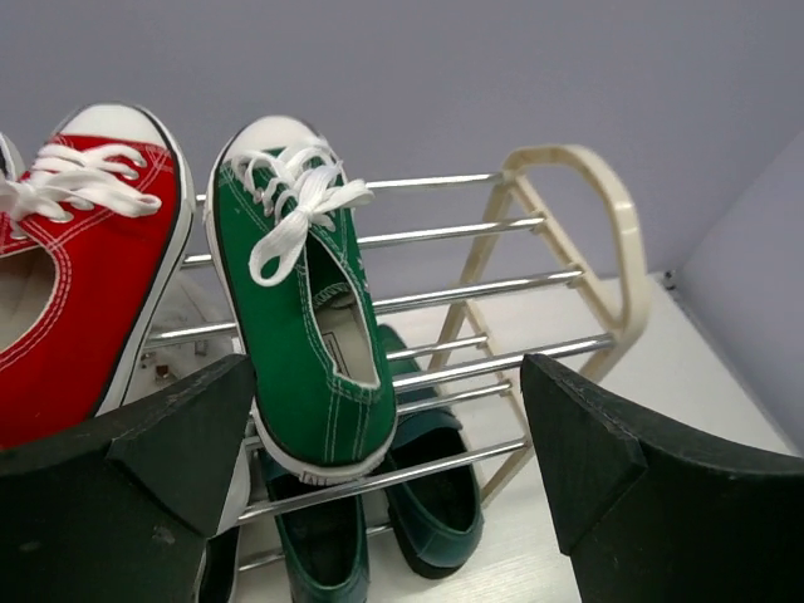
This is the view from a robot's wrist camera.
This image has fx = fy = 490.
Q1. After a horizontal flip of the picture, would the green canvas sneaker sit further to the right or left than the dark green loafer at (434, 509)?
A1. right

Q2. A vertical partition drawn in the image halfway between the dark green loafer and the green canvas sneaker splits the picture in two. Which part holds the dark green loafer: left or right?
A2. right

Q3. If the green canvas sneaker and the dark green loafer were lined up directly in front of the lens without changing how far each is from it, which would be at least partly hidden, the green canvas sneaker or the dark green loafer?
A3. the dark green loafer

